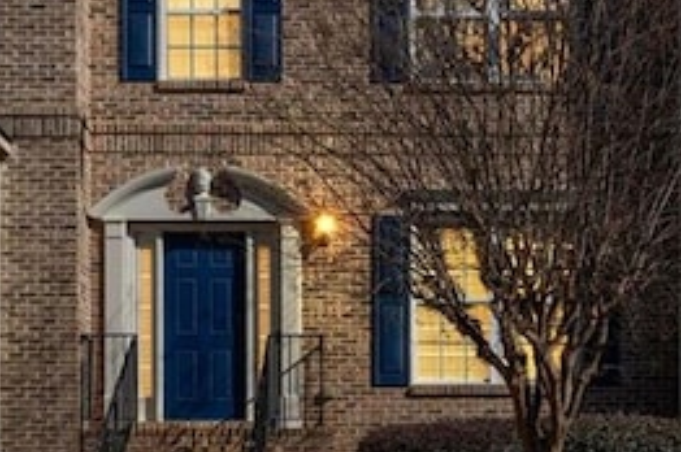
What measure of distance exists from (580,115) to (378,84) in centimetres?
335

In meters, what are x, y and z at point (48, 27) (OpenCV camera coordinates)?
(-2.79, -1.90, 16.38)

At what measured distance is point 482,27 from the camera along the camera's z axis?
45.2 ft

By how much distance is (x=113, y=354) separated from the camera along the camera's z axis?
56.1ft

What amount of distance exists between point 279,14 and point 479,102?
421 centimetres

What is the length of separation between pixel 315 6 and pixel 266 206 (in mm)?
2061

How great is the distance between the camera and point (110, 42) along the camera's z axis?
1726 cm

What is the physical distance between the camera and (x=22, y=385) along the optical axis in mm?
16310

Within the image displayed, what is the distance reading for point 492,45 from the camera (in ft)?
44.4

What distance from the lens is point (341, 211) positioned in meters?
17.1

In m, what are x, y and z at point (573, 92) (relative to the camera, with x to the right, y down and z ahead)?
(1.83, -1.05, 13.35)

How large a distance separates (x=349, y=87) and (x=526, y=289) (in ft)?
11.2

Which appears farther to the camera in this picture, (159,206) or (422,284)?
(159,206)

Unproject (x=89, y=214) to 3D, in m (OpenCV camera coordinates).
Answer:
(-2.49, -0.12, 17.11)

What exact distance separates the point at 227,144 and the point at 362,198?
1494 mm

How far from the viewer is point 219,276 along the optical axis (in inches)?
685

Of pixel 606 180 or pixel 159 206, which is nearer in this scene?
pixel 606 180

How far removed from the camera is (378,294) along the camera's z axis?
55.6 feet

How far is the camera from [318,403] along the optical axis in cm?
1701

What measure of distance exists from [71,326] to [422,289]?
11.4 ft

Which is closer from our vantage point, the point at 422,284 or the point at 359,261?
the point at 422,284
